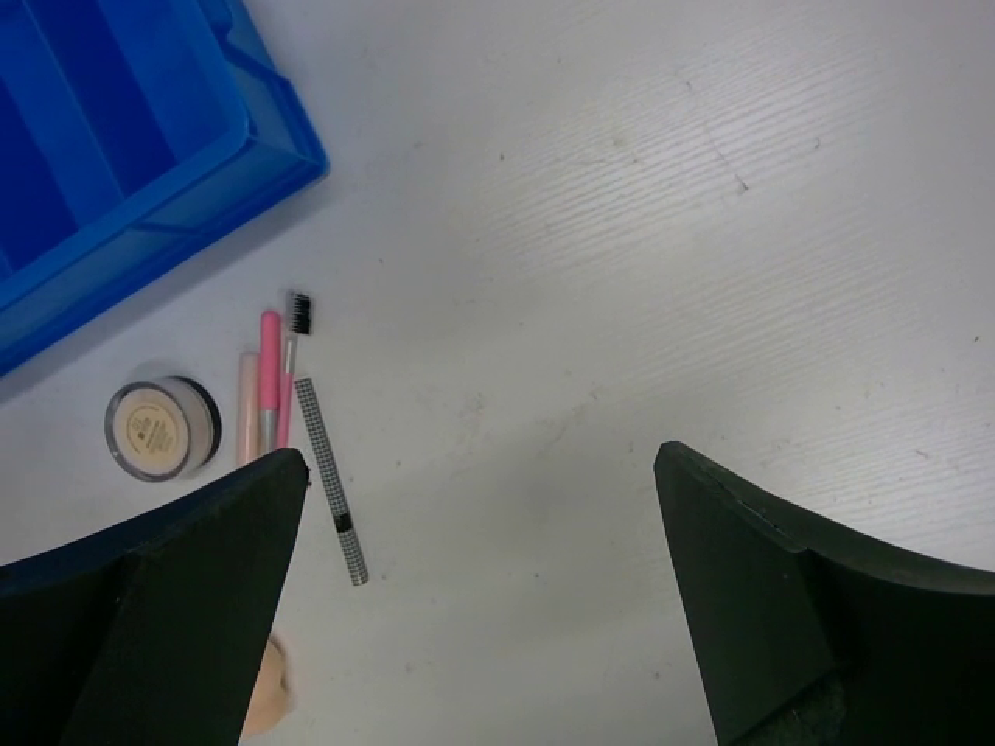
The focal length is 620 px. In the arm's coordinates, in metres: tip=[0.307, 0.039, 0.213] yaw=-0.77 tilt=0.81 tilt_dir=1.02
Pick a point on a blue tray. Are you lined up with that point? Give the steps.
Blue tray: at (153, 131)
Going straight down, the gripper lands at: (570, 381)
Gap right in the picture ≈ -0.231 m
Gap up in the picture ≈ 0.144 m
Picture right, in the arm's axes = (cos(yaw), sin(yaw)) = (cos(-0.77), sin(-0.77)) = (0.718, -0.696)
Picture up, in the arm's axes = (-sin(yaw), cos(yaw)) = (0.696, 0.718)
Move = gap right × picture right + gap up × picture up = -0.231 × (0.718, -0.696) + 0.144 × (0.696, 0.718) = (-0.066, 0.264) m
Goal = tip + move = (0.307, 0.039) + (-0.066, 0.264) = (0.241, 0.303) m
Distance to move = √((-0.066)² + 0.264²) = 0.272 m
Lined up (within 0.02 m)? 0.272 ≥ 0.02, so no
